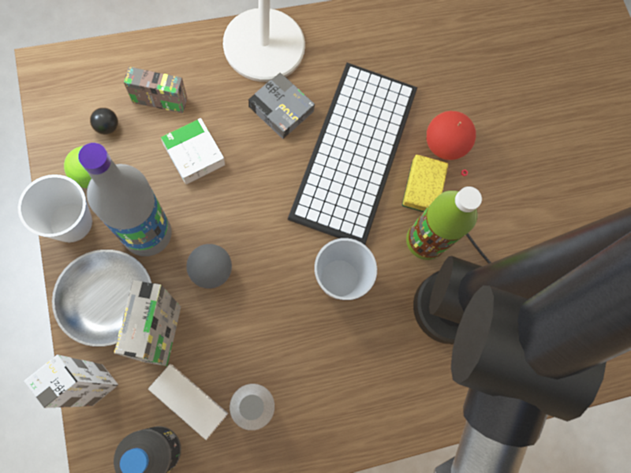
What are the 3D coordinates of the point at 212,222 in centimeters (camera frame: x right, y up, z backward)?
(-16.3, 2.2, -92.3)

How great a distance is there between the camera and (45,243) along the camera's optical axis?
2.928ft

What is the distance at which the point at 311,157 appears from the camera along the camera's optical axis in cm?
95.2

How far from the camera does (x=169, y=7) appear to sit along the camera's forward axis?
5.774 feet

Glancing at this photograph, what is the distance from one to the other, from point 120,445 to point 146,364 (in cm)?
15.5

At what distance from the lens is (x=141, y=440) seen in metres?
0.713

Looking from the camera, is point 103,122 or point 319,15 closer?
point 103,122

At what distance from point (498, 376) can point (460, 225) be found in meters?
0.355

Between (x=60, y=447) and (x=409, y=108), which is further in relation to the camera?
(x=60, y=447)

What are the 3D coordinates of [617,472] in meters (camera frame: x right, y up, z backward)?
(0.781, -0.610, -1.508)

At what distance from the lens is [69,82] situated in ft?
3.170

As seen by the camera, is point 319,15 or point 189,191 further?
point 319,15

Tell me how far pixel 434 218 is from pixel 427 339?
0.696ft

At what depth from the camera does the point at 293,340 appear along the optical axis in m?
0.885

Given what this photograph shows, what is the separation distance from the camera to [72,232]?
0.836 metres

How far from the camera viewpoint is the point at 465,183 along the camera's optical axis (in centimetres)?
97.9

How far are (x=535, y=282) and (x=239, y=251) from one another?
49.6cm

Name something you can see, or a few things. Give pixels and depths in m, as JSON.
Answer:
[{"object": "block", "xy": [188, 401], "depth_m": 0.821}]
